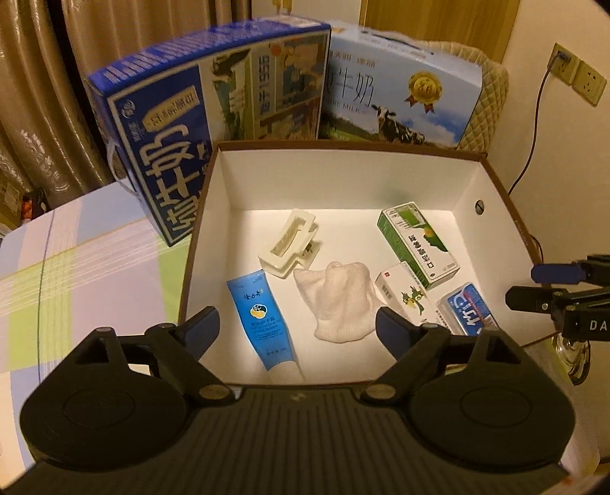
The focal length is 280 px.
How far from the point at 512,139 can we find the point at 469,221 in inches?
21.30

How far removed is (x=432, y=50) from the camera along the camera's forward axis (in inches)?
12.84

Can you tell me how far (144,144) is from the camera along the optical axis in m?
0.230

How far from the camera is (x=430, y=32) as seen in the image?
42.3 cm

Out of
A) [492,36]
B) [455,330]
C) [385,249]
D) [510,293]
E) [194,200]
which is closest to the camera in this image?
[510,293]

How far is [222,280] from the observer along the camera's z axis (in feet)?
1.024

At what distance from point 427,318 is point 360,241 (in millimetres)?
135

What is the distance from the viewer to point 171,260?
0.342 meters

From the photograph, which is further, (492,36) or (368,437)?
(492,36)

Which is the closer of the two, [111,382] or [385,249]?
[111,382]

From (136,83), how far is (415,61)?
1.064ft

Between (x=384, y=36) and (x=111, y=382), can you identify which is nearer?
(x=111, y=382)

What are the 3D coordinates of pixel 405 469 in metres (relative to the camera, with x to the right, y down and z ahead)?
(0.019, 0.041, 0.036)

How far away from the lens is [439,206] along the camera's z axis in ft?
1.292

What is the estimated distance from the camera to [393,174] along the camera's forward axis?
0.340m

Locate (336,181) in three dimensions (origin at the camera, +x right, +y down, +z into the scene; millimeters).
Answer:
(49, -76, 350)

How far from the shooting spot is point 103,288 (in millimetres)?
310

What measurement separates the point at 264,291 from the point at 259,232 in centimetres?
8.7

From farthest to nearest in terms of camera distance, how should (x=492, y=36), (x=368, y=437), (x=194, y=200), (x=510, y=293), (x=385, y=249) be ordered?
(x=492, y=36) → (x=385, y=249) → (x=194, y=200) → (x=510, y=293) → (x=368, y=437)

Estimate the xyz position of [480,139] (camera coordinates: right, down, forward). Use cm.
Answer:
(51.7, -29.2, 64.9)

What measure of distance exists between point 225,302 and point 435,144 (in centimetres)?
35.5

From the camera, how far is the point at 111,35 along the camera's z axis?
0.747 metres

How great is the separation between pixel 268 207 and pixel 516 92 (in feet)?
2.537
